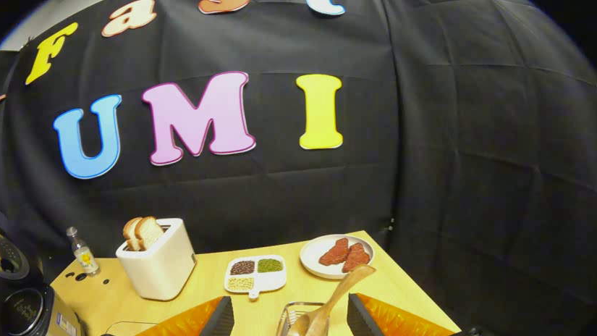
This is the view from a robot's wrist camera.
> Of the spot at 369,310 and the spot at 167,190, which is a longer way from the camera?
the spot at 167,190
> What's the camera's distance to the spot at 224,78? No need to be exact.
72 cm
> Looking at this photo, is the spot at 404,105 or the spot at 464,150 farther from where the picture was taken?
the spot at 404,105
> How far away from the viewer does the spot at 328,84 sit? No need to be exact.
83 cm
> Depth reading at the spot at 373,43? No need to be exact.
87 cm
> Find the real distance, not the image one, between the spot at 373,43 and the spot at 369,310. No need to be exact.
111 cm
